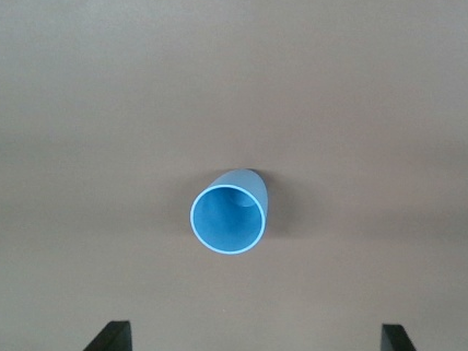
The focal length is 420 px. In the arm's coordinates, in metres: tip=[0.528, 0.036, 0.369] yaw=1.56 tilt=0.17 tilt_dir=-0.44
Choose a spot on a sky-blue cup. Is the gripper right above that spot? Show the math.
Sky-blue cup: at (227, 213)
Spot straight below the gripper: (298, 146)
Error right in the image ≈ -0.084 m
Error up in the image ≈ -0.077 m
Image right, in the arm's axes = (cos(yaw), sin(yaw)) = (cos(1.56), sin(1.56)) = (0.011, 1.000)
Image up, in the arm's axes = (-sin(yaw), cos(yaw)) = (-1.000, 0.011)
Move = error right · image right + error up · image up = -0.084 · (0.011, 1.000) + (-0.077) · (-1.000, 0.011) = (0.076, -0.085) m
Goal = tip + move = (0.528, 0.036) + (0.076, -0.085) = (0.604, -0.049) m
Distance to move = √(0.076² + (-0.085)²) = 0.114 m
Lined up (within 0.02 m)? 0.114 ≥ 0.02, so no
